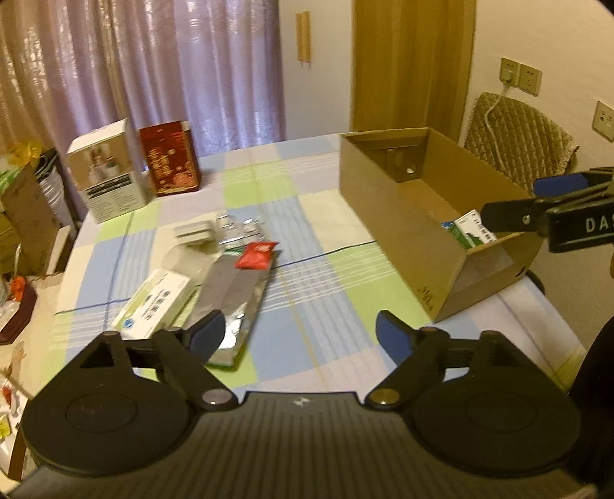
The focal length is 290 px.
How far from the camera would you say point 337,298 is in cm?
37.8

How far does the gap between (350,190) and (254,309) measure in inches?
11.03

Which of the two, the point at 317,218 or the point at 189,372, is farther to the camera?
the point at 317,218

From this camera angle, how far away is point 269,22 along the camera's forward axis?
3.666 feet

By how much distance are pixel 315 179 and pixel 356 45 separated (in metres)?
0.419

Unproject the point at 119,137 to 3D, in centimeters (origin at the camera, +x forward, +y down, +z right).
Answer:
(44.0, -20.5, -34.8)

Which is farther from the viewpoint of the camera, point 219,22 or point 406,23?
point 219,22

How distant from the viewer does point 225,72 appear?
124.7 cm

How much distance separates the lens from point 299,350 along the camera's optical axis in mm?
322

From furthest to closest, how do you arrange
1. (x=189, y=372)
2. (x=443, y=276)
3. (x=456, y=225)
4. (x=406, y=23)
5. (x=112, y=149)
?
1. (x=406, y=23)
2. (x=112, y=149)
3. (x=456, y=225)
4. (x=443, y=276)
5. (x=189, y=372)

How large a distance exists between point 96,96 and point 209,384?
1.568 metres

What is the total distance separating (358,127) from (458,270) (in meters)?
0.663

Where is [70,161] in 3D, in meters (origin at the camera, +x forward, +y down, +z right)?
(0.406, -0.164, -0.454)

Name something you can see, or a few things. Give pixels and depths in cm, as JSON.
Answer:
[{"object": "sachet", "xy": [256, 254], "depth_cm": 39.8}, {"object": "flat carton", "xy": [154, 305], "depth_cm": 34.2}, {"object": "foil pouch", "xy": [230, 303], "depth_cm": 33.0}]

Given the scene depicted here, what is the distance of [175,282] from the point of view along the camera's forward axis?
373mm

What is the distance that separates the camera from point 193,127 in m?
1.401

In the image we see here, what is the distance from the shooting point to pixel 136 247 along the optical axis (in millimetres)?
461

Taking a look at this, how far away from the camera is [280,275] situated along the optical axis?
0.412 meters
